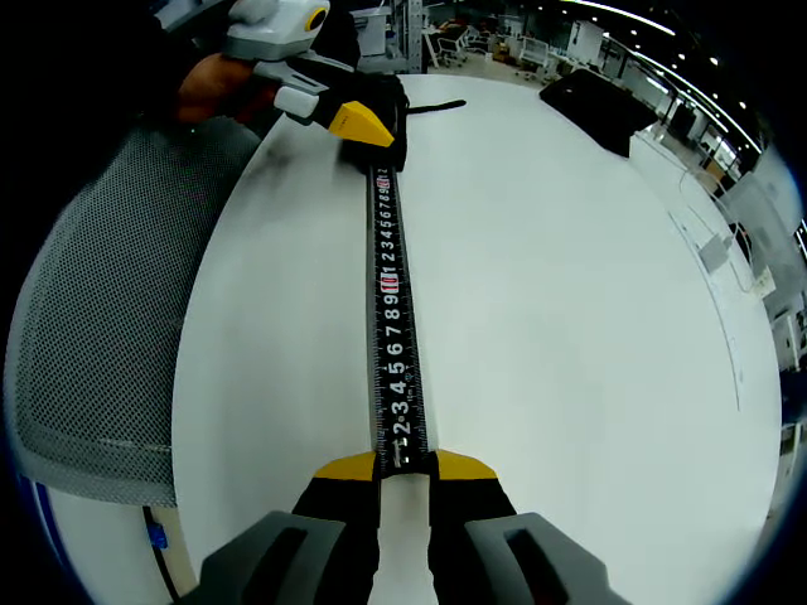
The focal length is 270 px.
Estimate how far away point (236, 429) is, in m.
0.13
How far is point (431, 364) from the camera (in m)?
0.14
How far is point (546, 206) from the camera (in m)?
0.20
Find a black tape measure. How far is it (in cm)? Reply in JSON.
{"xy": [401, 448], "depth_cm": 10.6}
